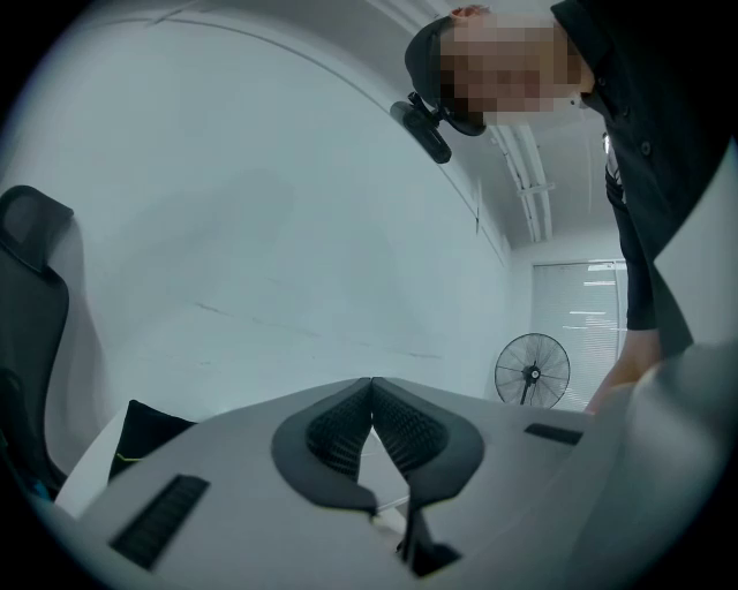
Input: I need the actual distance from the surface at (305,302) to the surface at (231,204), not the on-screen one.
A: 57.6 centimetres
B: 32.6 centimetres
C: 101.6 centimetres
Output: B
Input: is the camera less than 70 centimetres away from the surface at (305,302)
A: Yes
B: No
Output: A
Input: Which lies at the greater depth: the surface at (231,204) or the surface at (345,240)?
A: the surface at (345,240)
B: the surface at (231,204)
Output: A
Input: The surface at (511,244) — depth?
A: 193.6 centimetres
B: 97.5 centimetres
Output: A
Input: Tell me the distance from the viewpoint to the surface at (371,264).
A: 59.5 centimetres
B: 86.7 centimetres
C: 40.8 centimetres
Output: A
